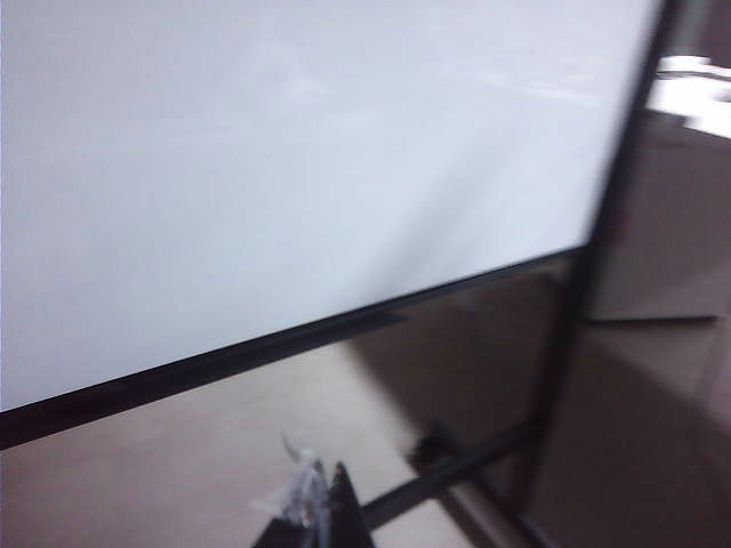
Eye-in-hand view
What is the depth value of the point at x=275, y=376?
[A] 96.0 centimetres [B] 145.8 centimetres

[B] 145.8 centimetres

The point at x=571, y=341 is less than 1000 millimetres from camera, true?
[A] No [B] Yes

[B] Yes

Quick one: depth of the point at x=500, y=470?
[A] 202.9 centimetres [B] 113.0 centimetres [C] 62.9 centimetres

[B] 113.0 centimetres

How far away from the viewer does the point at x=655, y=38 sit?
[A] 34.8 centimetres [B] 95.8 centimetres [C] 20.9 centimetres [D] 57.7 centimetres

[D] 57.7 centimetres

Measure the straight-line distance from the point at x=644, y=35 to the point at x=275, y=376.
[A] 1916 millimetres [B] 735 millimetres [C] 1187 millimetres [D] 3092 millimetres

[C] 1187 millimetres

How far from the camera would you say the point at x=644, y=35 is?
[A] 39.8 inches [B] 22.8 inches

[B] 22.8 inches

